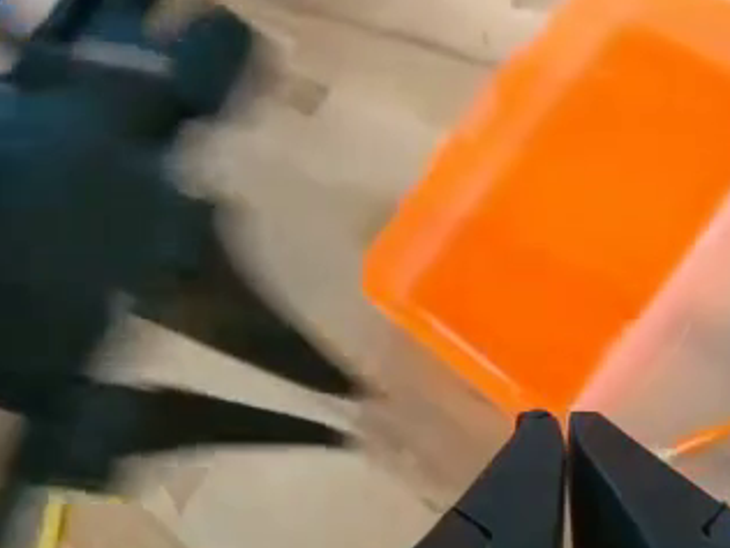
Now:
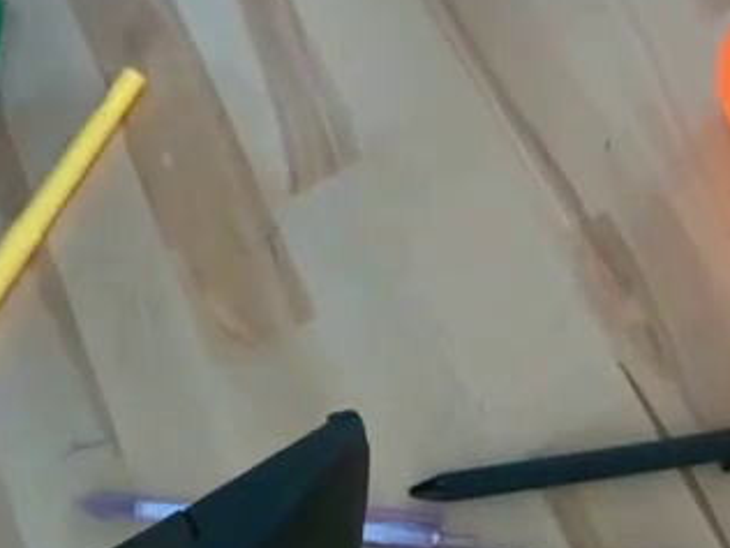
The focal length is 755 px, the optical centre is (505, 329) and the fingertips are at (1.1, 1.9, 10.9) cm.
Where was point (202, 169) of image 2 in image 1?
[120, 534]
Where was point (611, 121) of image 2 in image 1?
[347, 349]
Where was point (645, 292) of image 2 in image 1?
[412, 445]
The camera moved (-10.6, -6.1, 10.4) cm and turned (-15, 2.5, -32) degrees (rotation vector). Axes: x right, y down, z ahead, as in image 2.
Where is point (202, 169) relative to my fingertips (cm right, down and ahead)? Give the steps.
In image 1: (120, 534)
Lens distortion: small
Without the rotation = (120, 534) rotated by (15, -2.5, 32) degrees = (81, 96)
Parallax in x = 81 − 202 = -121 px
Pixels from centre = 81 − 505 = -424 px
Depth = (focal length × move right − pixels from centre × move ahead) / parallax = (755 × (-10.6) − (-424) × 10.4) / (-121) = (-8003 − (-4409.6)) / (-121) = -3593.4 / (-121) = 29.7 cm
Right of the camera = (x − centre x) × depth / focal length = (202 − 505) × 29.7 / 755 = -11.9 cm
Down from the camera = (y − centre y) × depth / focal length = (169 − 329) × 29.7 / 755 = -6.3 cm
Offset = (right, down, depth) − fingertips = (-11.9, -6.3, 29.7) − (1.1, 1.9, 10.9) = (-13.0, -8.2, 18.8) cm
Between the fingers? no
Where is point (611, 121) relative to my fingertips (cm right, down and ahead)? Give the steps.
In image 1: (347, 349)
Lens distortion: small
Without the rotation = (347, 349) rotated by (15, -2.5, 32) degrees = (376, 55)
Parallax in x = 376 − 611 = -235 px
Pixels from centre = 376 − 505 = -129 px
Depth = (focal length × move right − pixels from centre × move ahead) / parallax = (755 × (-10.6) − (-129) × 10.4) / (-235) = (-8003 − (-1341.6)) / (-235) = -6661.4 / (-235) = 28.3 cm
Right of the camera = (x − centre x) × depth / focal length = (611 − 505) × 28.3 / 755 = 4.0 cm
Down from the camera = (y − centre y) × depth / focal length = (121 − 329) × 28.3 / 755 = -7.8 cm
Offset = (right, down, depth) − fingertips = (4.0, -7.8, 28.3) − (1.1, 1.9, 10.9) = (2.9, -9.7, 17.4) cm
Between the fingers? no
